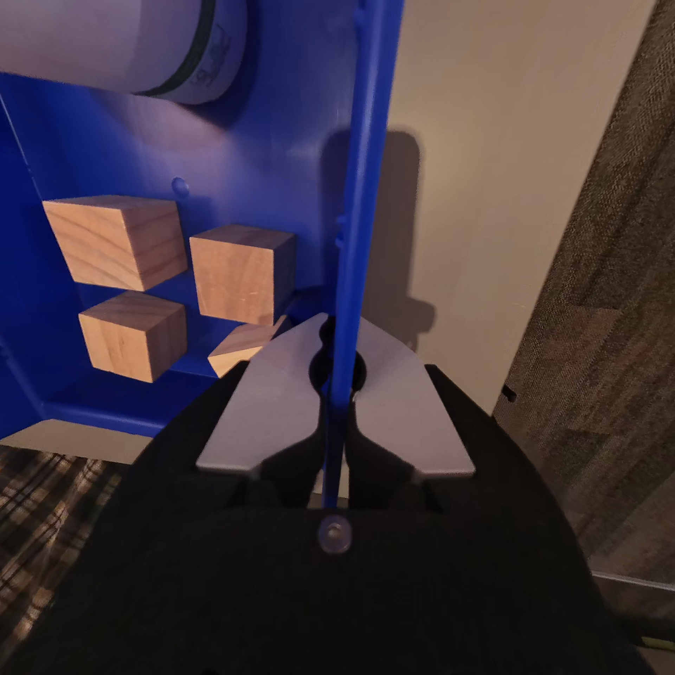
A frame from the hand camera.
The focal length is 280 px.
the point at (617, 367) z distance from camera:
0.945 metres.
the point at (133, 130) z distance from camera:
0.139 metres.
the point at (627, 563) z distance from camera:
1.458 metres.
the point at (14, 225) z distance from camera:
0.153 metres.
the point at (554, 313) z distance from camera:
0.890 metres.
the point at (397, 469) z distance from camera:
0.065 metres.
